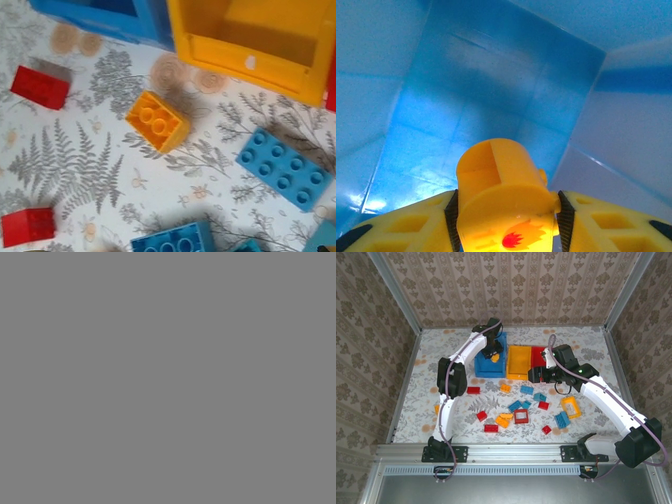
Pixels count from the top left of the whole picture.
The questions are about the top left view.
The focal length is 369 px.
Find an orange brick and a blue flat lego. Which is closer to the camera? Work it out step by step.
Orange brick: pixel (156, 118), depth ≈ 30.5 cm
Blue flat lego: pixel (284, 169), depth ≈ 25.9 cm
Compare the depths: 25.9 < 30.5
Closer to the camera: blue flat lego
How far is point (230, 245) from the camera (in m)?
0.288
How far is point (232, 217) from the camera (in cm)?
29.1
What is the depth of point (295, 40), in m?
0.286
